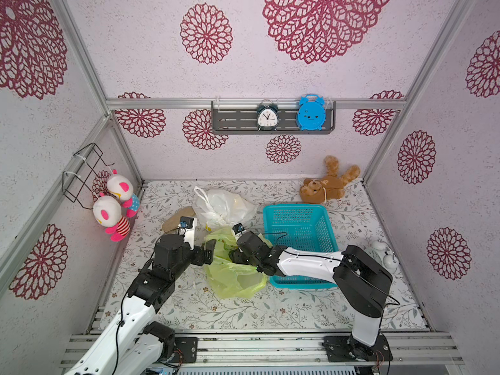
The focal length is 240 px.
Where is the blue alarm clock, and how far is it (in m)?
(311, 112), 0.917 m
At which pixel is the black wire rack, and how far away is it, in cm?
(79, 179), 76.9 cm
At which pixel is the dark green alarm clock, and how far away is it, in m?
(267, 116), 0.915 m
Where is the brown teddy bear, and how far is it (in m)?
(313, 192), 1.075 m
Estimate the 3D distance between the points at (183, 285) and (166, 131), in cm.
66.5
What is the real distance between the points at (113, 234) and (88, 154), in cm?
31.6
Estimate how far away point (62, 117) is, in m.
0.746
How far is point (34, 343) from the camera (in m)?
0.646
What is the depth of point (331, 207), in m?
1.134
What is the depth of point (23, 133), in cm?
61.3
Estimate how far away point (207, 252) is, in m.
0.700
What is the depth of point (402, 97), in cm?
94.8
